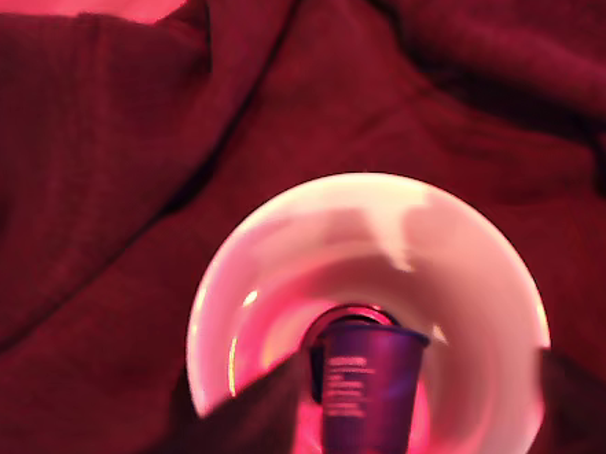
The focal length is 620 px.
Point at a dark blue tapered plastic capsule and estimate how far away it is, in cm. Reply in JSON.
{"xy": [364, 392], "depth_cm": 17.2}
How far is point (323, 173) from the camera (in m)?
0.231
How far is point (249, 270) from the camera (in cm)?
15.3
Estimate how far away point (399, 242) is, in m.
0.173
